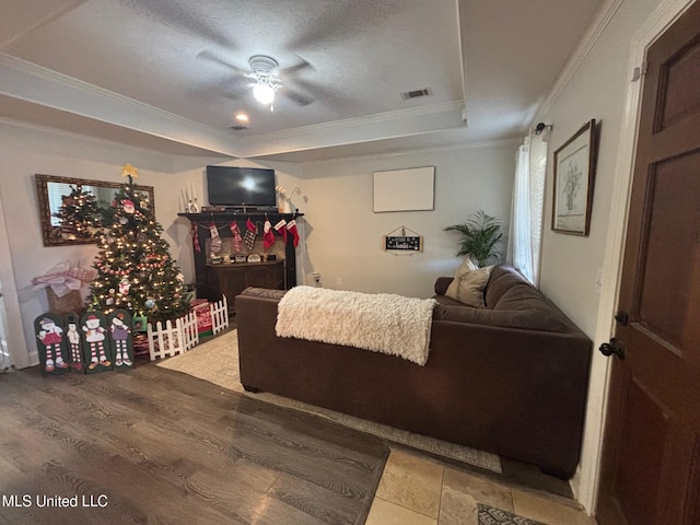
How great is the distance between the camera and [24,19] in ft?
4.79

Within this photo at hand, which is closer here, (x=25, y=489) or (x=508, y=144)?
(x=25, y=489)

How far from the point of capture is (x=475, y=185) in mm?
3893

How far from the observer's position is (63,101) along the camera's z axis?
8.16 ft

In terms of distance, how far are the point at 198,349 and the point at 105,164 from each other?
2.53 m

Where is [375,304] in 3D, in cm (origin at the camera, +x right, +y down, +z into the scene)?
(17, 27, 179)

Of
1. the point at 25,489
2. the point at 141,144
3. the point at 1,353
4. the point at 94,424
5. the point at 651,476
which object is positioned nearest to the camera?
the point at 651,476

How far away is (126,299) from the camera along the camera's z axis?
2.90m

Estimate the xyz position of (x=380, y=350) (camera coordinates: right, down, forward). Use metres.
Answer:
(0.19, 0.55, 1.73)

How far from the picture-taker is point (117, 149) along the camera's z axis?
3.48 metres

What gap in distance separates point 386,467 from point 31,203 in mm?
4079

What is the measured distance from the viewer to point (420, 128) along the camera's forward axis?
3330mm

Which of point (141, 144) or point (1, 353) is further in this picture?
point (141, 144)

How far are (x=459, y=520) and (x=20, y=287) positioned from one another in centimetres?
422

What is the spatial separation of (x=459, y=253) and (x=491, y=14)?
2973 millimetres

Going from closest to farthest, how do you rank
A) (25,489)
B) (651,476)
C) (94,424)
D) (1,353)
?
1. (651,476)
2. (25,489)
3. (94,424)
4. (1,353)

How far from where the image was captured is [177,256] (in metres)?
4.30

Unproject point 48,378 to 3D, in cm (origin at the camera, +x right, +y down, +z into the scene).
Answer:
(-275, 106, 252)

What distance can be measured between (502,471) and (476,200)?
10.7ft

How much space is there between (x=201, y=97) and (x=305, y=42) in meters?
1.50

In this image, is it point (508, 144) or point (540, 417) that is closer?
point (540, 417)

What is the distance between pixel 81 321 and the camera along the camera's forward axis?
2564 millimetres

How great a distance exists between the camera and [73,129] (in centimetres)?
295
